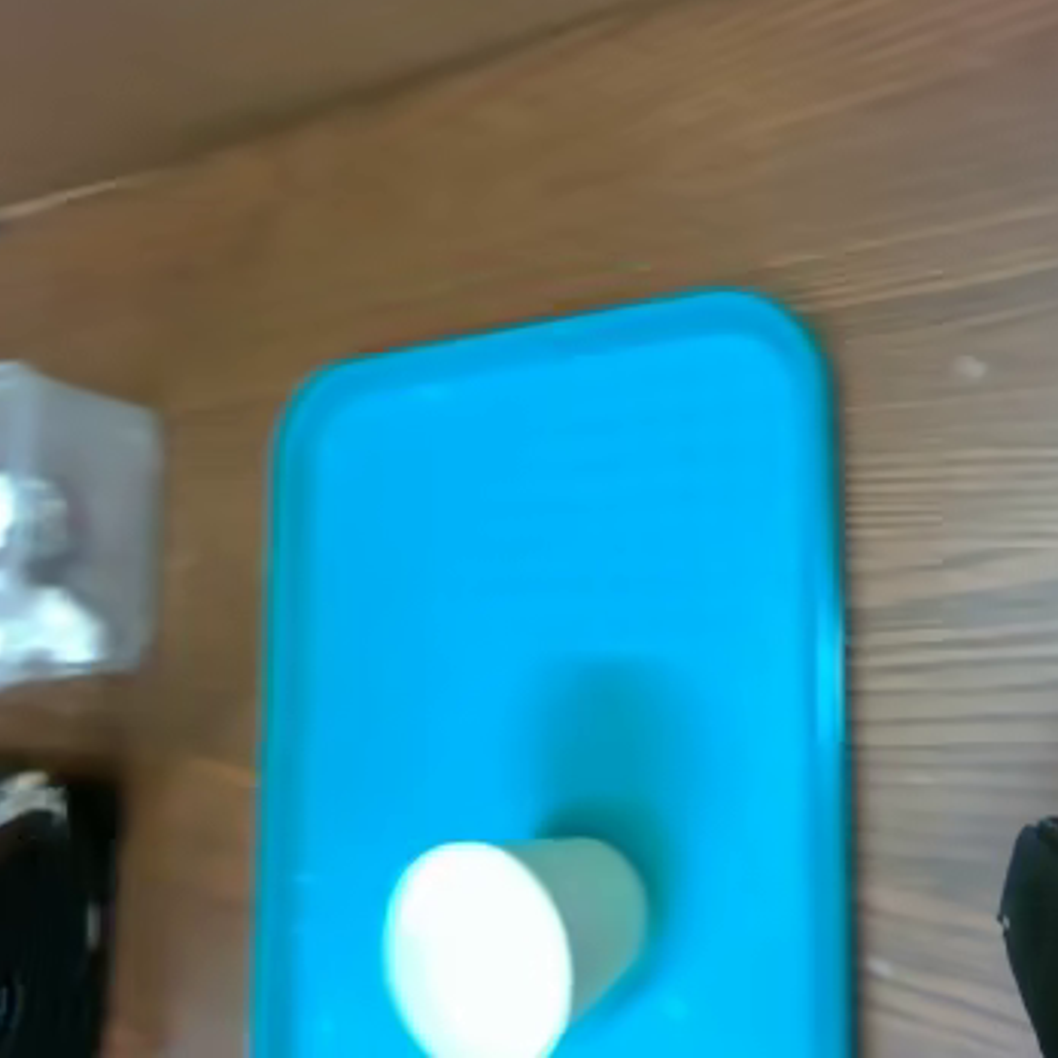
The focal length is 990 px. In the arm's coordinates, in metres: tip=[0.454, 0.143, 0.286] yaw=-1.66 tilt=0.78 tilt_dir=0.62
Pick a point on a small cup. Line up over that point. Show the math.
Small cup: pixel (515, 922)
Spot straight below the gripper: (1009, 708)
Error right in the image ≈ -0.145 m
Error up in the image ≈ -0.072 m
Image right, in the arm's axes = (cos(yaw), sin(yaw)) = (cos(-1.66), sin(-1.66)) = (-0.089, -0.996)
Image up, in the arm's axes = (-sin(yaw), cos(yaw)) = (0.996, -0.089)
Move = error right × image right + error up × image up = -0.145 × (-0.089, -0.996) + (-0.072) × (0.996, -0.089) = (-0.059, 0.151) m
Goal = tip + move = (0.454, 0.143) + (-0.059, 0.151) = (0.395, 0.294) m
Distance to move = √((-0.059)² + 0.151²) = 0.162 m
Lined up to begin with (within 0.02 m)? 0.162 ≥ 0.02, so no
